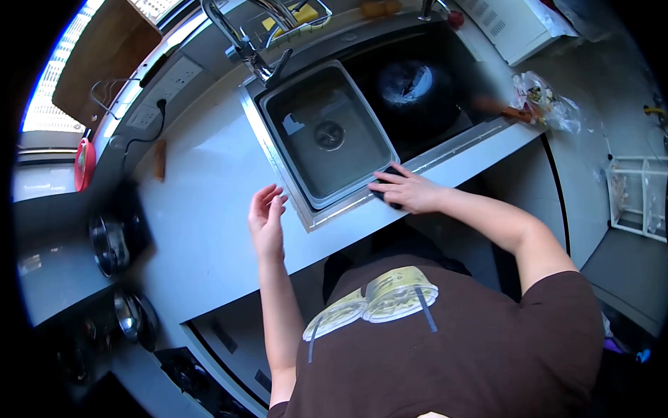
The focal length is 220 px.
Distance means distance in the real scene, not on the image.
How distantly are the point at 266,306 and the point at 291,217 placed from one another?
24.7 centimetres

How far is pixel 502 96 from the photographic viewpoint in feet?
1.488

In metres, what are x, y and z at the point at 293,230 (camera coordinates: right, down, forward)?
(-0.101, 0.054, 0.540)

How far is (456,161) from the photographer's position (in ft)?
1.619

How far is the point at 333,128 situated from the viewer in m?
0.620

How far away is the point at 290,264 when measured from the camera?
54.8cm

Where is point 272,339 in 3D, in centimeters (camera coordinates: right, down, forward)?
(-11.0, 22.5, 32.3)

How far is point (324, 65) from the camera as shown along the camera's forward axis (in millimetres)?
496

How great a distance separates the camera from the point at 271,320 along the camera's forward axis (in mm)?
329

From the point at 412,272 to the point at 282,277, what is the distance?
0.217 metres

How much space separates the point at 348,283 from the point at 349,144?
0.395m

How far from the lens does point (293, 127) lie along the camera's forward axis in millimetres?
788

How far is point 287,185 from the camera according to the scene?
531 mm

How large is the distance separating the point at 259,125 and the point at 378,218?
38.2 cm

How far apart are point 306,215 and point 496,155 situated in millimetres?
553

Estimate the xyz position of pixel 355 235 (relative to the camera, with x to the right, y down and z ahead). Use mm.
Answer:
(50, 64, 520)

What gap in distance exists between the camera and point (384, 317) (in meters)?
0.198
